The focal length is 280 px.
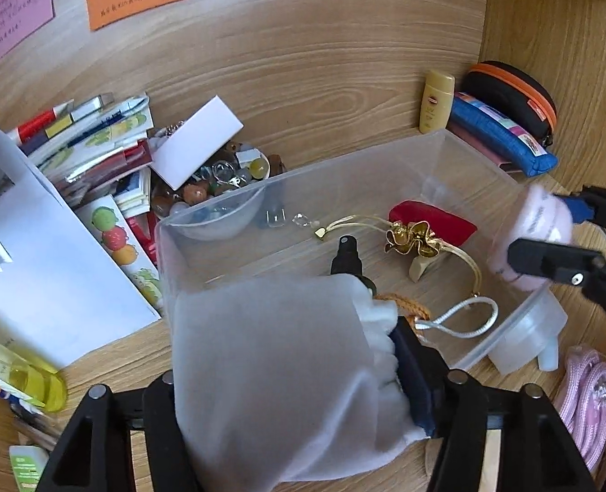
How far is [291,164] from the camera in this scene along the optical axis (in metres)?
0.321

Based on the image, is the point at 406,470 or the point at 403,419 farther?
the point at 406,470

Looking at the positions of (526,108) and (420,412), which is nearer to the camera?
(420,412)

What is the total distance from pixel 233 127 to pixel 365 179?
0.372 ft

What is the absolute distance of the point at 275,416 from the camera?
0.221ft

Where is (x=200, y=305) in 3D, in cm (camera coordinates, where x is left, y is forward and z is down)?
(3.8, 9.5, 2.2)

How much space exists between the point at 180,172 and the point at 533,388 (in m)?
0.235

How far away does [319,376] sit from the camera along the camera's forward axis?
7.7cm

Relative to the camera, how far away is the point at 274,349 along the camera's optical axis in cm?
8.3

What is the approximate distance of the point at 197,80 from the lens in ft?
0.680

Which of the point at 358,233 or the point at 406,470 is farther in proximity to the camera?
the point at 358,233

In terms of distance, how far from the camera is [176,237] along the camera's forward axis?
0.182 metres

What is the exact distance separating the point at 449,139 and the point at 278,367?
0.238 meters

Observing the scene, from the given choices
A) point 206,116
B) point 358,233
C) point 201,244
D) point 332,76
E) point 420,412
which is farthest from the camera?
point 332,76

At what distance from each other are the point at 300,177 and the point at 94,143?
0.140 meters

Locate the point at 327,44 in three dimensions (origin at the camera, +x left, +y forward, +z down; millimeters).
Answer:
(-23, 236, -213)

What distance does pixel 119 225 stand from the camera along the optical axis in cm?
15.0

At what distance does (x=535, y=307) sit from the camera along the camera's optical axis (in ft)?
0.389

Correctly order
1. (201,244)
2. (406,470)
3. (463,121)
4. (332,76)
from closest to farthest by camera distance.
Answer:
(406,470), (201,244), (332,76), (463,121)

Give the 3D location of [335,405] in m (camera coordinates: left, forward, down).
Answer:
(-0.009, 0.071, 0.046)

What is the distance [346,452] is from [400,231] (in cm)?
15.9

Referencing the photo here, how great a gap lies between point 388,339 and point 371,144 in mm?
306

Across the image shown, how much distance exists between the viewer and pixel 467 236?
179 millimetres
